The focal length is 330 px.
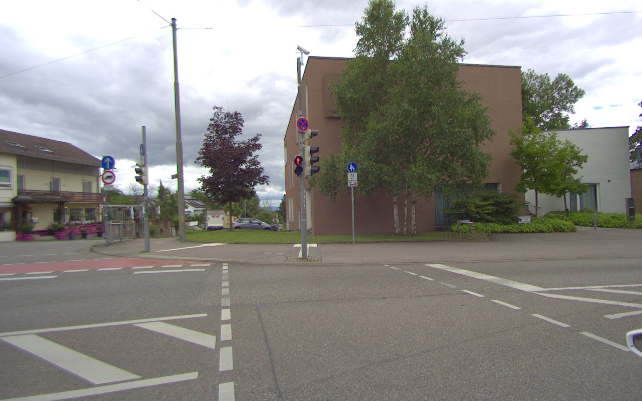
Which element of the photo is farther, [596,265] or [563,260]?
[563,260]

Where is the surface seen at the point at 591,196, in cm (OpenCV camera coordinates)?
(2332, -54, 2870)

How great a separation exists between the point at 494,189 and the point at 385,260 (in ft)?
43.9

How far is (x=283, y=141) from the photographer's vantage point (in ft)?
131

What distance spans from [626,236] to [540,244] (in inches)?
259

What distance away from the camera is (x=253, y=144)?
21.8 metres

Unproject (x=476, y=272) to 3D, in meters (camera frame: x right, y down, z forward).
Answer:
(3.41, 1.48, 7.34)

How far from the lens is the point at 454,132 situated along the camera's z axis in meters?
13.6

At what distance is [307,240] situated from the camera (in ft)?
43.6

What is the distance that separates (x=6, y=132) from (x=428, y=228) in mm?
40573

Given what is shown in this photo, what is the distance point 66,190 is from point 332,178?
34.1 meters

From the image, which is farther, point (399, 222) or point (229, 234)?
point (399, 222)

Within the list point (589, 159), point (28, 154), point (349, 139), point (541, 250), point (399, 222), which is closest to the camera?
point (541, 250)

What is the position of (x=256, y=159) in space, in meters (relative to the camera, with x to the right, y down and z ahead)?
(-4.75, -2.96, 23.60)

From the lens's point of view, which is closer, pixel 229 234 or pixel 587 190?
pixel 229 234

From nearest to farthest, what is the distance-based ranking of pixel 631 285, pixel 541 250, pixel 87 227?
pixel 631 285 < pixel 541 250 < pixel 87 227

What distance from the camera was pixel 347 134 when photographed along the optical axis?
16.2 metres

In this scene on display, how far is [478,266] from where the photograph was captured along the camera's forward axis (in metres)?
8.17

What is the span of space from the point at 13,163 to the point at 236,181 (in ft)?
76.2

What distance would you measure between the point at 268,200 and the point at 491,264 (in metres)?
66.7

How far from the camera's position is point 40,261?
9.49 metres

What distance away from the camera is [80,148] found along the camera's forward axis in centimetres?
4009

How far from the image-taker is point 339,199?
19275mm
